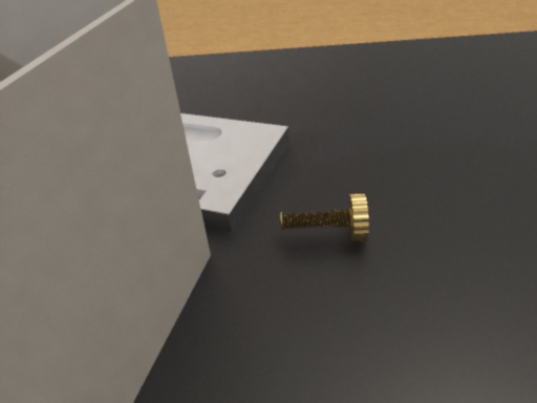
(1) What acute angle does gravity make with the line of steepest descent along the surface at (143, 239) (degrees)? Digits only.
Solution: 0
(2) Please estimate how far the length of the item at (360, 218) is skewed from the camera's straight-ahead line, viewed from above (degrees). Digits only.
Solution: 86
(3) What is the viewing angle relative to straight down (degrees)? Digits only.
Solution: 52
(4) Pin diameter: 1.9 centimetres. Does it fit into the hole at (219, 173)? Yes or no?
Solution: No
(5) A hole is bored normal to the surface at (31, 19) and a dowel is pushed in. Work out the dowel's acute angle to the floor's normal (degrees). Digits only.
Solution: 90
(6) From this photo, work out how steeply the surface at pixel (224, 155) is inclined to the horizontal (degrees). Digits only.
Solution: 0
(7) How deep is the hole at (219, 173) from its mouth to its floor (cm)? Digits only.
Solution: 0.4
